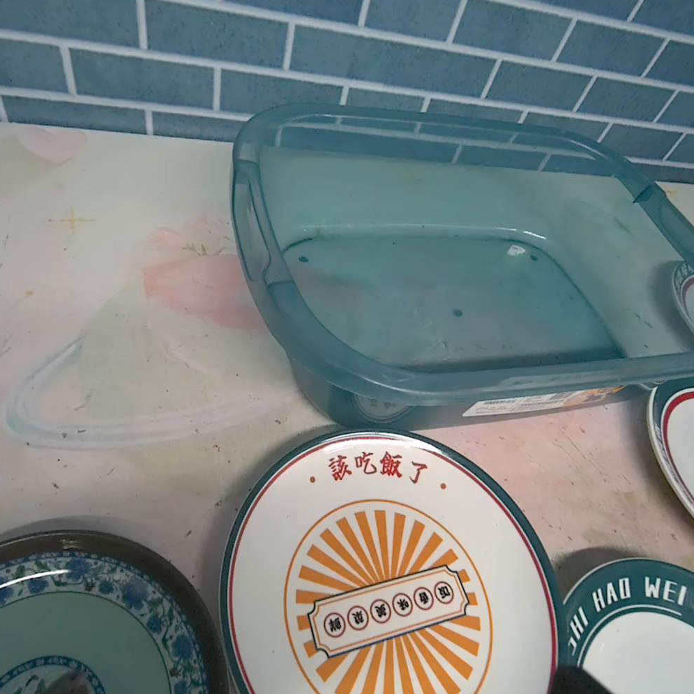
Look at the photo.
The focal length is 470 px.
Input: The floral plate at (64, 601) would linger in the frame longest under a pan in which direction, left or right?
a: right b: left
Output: b
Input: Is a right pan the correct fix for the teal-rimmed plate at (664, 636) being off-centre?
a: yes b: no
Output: a
